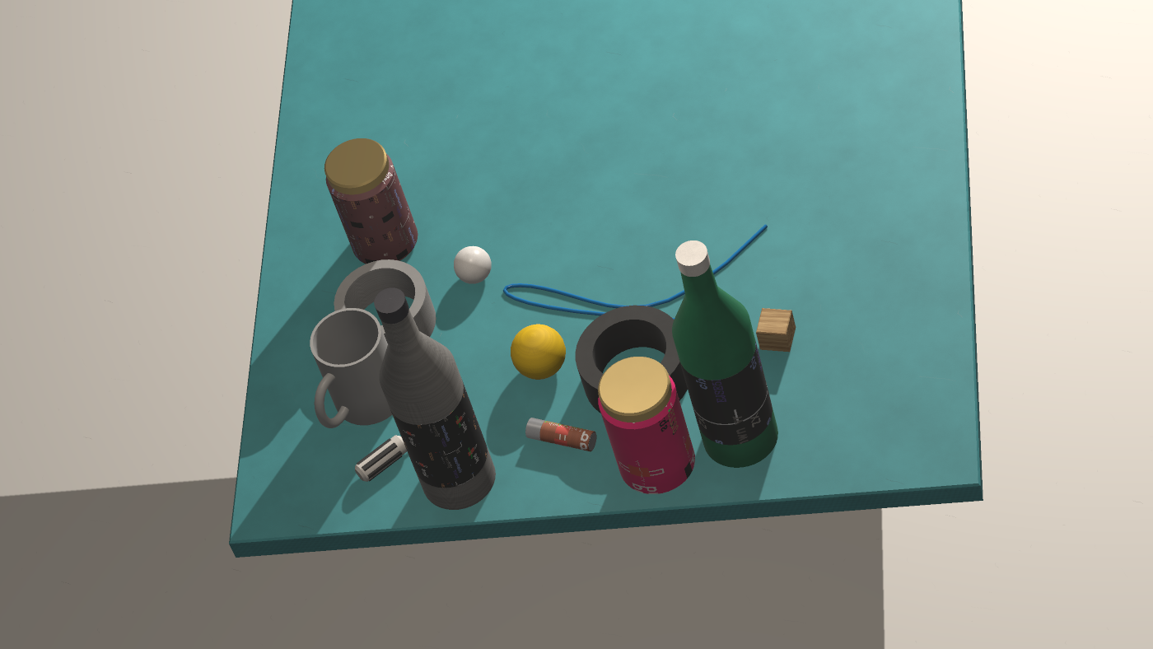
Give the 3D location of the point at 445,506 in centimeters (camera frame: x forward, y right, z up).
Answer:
(341.2, -13.1, -18.3)

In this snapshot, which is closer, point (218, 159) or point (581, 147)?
point (581, 147)

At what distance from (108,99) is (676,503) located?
1803mm

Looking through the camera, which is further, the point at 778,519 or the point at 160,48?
the point at 160,48

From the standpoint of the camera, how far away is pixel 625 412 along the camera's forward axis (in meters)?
3.272

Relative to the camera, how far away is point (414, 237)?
3.620 m

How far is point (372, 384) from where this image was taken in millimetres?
3452

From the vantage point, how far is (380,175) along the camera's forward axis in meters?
3.521

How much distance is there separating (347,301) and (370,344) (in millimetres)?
72

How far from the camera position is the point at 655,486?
3.361 metres

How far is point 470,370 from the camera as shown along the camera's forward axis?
11.538 feet

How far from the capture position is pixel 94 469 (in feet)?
14.802

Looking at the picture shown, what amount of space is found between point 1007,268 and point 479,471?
1.244 m

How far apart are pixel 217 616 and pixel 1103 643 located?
112.3cm

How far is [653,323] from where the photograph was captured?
3447 millimetres

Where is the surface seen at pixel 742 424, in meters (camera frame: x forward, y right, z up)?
(3.322, 0.162, -0.098)

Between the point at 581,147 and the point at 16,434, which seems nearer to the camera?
the point at 581,147
